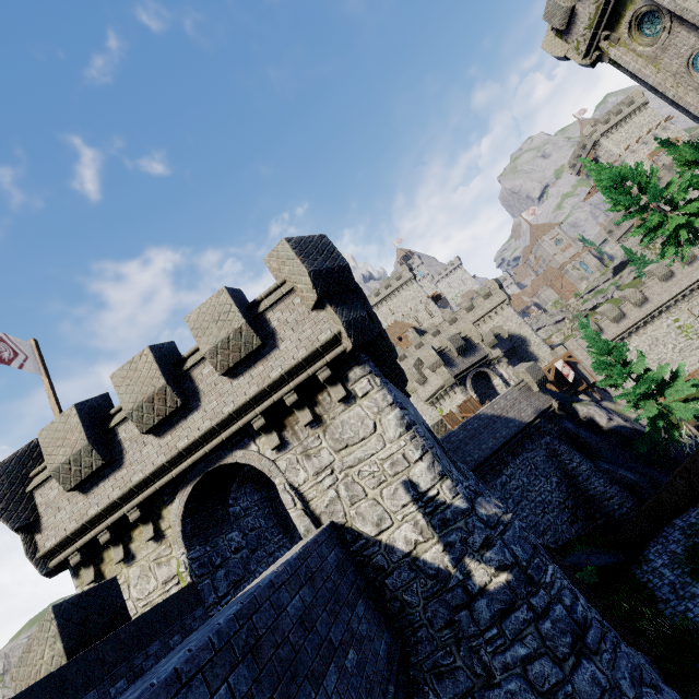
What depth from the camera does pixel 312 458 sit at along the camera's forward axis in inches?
328

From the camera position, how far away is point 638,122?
62531 millimetres

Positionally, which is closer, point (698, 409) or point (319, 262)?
point (319, 262)

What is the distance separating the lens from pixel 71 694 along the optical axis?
5.25 meters

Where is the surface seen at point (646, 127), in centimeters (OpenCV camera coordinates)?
(5266, -3947, 6206)

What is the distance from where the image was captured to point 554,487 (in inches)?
914

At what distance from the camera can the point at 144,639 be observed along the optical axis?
259 inches

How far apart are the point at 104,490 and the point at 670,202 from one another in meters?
34.7

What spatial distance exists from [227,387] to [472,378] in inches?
1160

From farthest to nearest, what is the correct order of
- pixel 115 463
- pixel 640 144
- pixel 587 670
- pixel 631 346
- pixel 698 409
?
pixel 640 144
pixel 631 346
pixel 698 409
pixel 115 463
pixel 587 670

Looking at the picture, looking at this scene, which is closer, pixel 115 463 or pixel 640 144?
pixel 115 463

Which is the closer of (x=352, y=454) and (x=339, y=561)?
(x=339, y=561)

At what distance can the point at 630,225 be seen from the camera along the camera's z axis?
204 ft

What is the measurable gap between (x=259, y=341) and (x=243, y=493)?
935 centimetres

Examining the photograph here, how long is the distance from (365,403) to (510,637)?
5.16m

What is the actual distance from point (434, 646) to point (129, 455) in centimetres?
826

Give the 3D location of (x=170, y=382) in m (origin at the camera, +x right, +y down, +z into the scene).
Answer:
(-4.45, 0.83, 8.70)

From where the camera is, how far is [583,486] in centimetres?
2306

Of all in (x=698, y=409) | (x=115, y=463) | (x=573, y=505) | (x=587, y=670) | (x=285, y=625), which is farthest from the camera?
(x=573, y=505)

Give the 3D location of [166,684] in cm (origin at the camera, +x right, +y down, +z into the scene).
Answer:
(-157, 287, 299)

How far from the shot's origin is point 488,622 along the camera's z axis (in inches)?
263

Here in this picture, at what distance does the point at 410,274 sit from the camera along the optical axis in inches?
2618

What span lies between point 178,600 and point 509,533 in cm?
724
